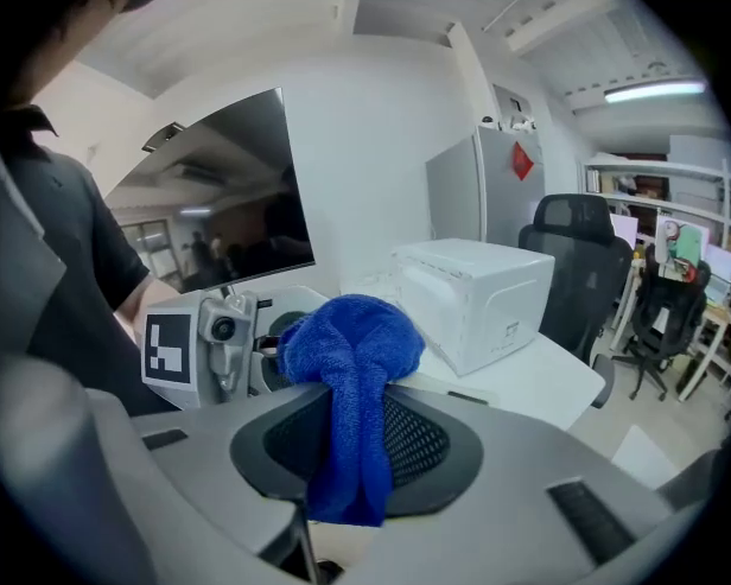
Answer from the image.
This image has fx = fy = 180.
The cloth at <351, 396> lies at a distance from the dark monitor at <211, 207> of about 0.827 m.
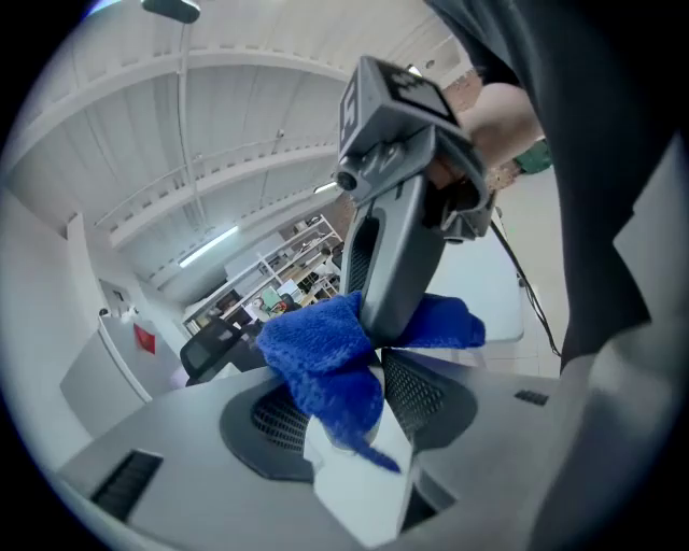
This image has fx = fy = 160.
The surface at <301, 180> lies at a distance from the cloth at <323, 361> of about 4.264 m.
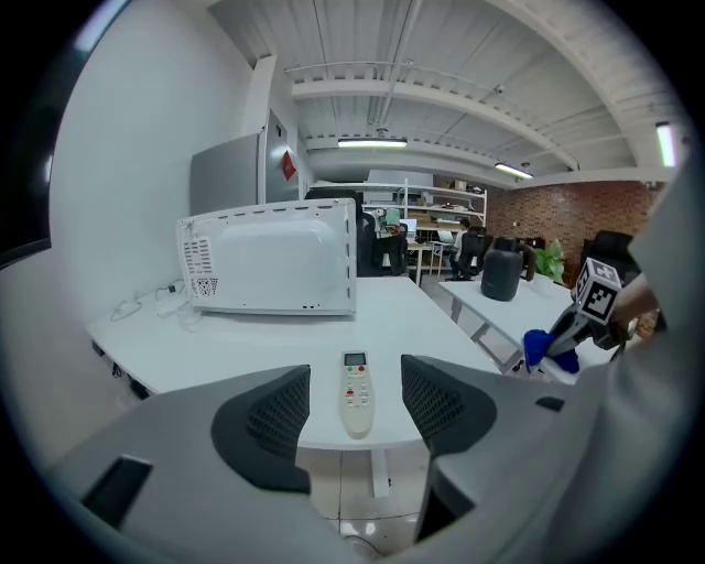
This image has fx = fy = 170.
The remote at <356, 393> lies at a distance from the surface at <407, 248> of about 2.119 m.
